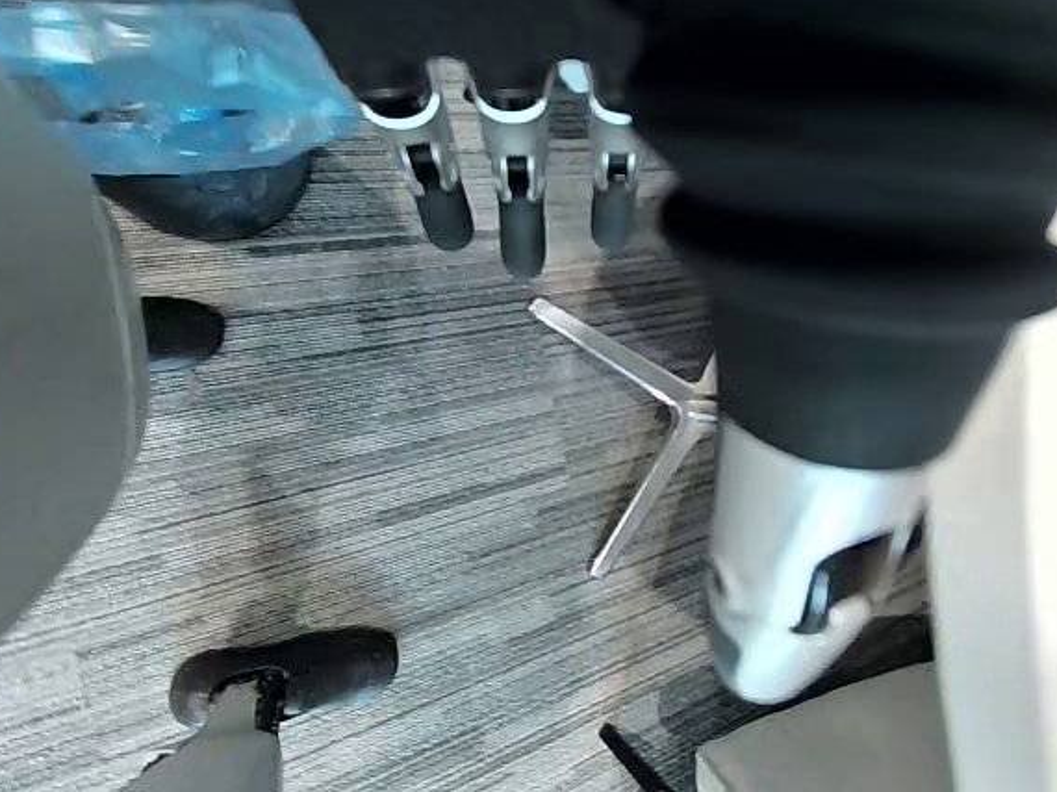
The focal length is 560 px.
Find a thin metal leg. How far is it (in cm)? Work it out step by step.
Location: (683, 438)
Opposite edges: (602, 575), (691, 421)
Apparent size = √((691 - 602)² + (575 - 421)²) = 178 px
Real size ≈ 21.6 cm
Distance from the camera = focal length × real size / apparent size = 560 × 21.6 / 178 = 68.0 cm
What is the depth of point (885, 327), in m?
0.05
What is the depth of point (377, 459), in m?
0.59
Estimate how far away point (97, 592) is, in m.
0.48
